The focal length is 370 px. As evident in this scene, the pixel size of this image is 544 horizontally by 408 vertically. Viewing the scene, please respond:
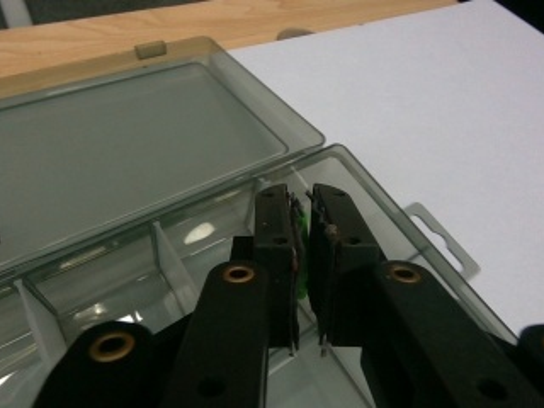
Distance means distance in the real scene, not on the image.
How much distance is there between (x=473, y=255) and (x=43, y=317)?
0.21m

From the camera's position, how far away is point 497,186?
0.25 m

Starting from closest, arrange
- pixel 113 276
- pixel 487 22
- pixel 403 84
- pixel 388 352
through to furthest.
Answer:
pixel 388 352, pixel 113 276, pixel 403 84, pixel 487 22

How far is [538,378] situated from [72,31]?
33.3 cm

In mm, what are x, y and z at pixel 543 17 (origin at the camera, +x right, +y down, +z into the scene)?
(427, -293, 585)

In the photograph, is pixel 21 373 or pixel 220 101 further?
pixel 220 101

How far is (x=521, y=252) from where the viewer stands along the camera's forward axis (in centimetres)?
22.0

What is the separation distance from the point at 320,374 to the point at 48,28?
30.2 centimetres

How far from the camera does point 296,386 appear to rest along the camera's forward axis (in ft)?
0.51

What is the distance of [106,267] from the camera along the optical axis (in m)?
0.16

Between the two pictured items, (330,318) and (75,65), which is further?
(75,65)

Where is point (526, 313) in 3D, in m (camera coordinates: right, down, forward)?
(0.135, 0.058, 0.197)

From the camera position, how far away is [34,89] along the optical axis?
0.685 ft

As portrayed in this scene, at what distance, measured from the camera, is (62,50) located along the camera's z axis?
0.26m

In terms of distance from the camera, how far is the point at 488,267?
20.9 cm

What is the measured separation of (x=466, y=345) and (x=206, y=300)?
0.04 m

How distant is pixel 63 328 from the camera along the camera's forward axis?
14.7cm

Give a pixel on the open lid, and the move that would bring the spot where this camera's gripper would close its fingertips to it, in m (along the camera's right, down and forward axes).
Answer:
(77,162), offset (-0.108, -0.029, 0.074)
